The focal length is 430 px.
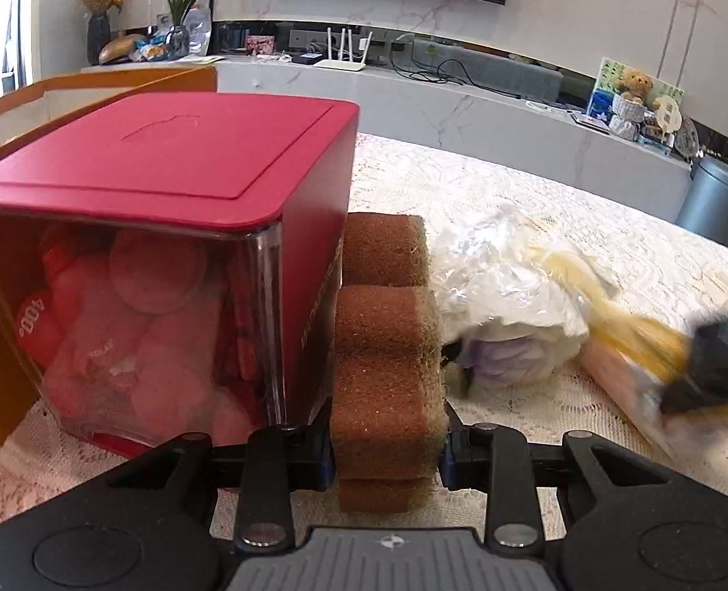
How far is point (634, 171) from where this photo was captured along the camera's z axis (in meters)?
1.309

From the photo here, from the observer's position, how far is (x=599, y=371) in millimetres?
197

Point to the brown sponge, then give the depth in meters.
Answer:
(387,349), 0.118 meters

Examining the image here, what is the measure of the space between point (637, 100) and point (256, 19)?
65.30 inches

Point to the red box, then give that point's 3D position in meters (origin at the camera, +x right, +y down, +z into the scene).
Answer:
[159,246], at (-0.046, -0.011, 0.088)

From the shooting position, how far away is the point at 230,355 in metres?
0.109

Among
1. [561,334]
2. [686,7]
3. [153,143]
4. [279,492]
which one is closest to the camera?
[279,492]

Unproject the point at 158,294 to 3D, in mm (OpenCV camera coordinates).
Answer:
(-51, -1, 98)

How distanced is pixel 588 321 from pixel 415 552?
0.179 meters

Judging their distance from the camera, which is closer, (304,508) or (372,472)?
(372,472)

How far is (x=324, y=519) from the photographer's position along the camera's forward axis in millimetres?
140

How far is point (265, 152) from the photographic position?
0.111 meters

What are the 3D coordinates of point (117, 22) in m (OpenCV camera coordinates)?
(-1.413, -1.545, 1.772)

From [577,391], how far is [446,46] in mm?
1698

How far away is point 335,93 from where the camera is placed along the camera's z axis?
5.024ft

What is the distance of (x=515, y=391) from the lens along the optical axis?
0.205m

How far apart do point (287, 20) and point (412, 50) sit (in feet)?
1.927

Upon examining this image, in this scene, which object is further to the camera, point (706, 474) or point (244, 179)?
point (706, 474)

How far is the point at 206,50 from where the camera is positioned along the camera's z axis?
1.744 metres
